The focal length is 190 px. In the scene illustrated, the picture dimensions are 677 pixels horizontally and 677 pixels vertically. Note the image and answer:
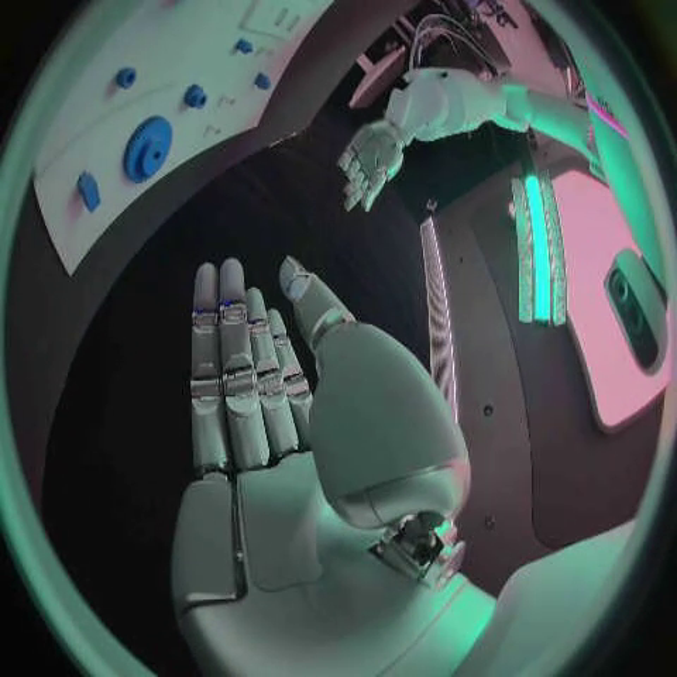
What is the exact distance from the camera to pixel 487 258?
56.49 inches

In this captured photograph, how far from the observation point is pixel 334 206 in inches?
41.87

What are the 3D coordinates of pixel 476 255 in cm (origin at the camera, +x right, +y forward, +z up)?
(148.0, 156.2, 66.7)

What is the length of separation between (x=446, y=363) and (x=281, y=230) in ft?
4.616

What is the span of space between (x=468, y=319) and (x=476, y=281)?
13.69 inches

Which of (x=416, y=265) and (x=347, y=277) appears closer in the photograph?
(x=347, y=277)

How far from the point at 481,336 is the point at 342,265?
1242 mm

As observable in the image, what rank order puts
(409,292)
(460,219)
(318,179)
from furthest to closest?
(460,219), (409,292), (318,179)

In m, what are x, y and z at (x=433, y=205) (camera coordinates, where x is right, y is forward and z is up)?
(1.526, 2.362, 1.584)

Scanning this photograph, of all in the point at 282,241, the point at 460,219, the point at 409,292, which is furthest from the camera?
the point at 460,219

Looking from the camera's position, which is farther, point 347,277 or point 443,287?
point 443,287

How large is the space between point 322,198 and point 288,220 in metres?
0.335

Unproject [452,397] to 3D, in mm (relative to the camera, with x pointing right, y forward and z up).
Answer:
(918, 1261, -369)

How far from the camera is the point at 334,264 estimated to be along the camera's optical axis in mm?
932

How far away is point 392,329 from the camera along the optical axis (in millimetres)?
1121

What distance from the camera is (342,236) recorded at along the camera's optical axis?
1034 millimetres

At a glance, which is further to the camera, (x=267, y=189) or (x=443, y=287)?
(x=443, y=287)

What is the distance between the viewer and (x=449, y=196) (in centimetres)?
218.9

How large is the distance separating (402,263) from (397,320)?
1.731 ft

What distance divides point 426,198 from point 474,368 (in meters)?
2.158

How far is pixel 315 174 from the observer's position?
3.376ft

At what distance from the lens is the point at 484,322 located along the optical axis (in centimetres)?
128.6

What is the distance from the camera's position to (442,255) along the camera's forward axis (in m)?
1.964
